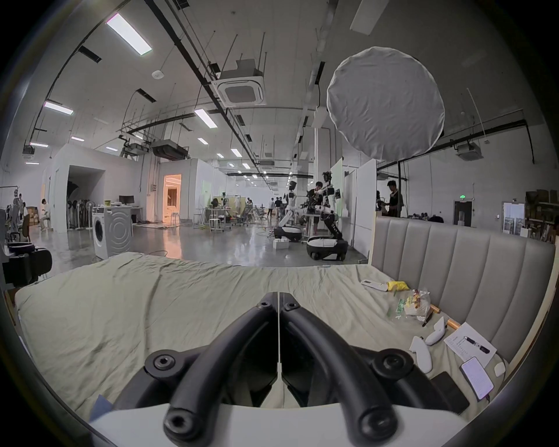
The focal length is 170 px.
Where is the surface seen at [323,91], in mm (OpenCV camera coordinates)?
(1241, -3706, 3568)

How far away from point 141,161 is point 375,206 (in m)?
8.963

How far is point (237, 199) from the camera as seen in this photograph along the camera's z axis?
22.867 ft

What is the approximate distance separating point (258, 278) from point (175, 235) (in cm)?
476.1

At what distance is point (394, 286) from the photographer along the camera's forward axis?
64.0 cm

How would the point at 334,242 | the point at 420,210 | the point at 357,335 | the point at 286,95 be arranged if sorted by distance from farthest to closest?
the point at 420,210 > the point at 286,95 > the point at 334,242 > the point at 357,335

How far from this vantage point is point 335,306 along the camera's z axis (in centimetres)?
59.2

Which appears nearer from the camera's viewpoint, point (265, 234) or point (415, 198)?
point (265, 234)

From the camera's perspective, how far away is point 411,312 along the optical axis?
0.431 m

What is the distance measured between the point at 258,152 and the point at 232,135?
1.756 meters

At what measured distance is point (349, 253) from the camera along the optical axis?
3.114 metres

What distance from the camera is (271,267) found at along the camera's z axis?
1031 mm

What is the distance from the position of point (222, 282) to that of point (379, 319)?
2.349 ft

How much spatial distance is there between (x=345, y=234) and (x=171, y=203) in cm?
736.5

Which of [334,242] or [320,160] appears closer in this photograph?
[334,242]

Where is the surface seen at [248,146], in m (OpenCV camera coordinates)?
(-1.532, -3.817, 7.545)

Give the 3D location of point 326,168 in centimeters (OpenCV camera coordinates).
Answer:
(177.2, -211.0, 587.7)

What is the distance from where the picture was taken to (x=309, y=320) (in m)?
0.069

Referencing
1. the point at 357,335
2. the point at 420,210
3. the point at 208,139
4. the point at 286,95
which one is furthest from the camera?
the point at 208,139

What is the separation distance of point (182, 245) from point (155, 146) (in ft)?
16.005

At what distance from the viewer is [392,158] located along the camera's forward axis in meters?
0.971

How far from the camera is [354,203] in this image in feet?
11.181
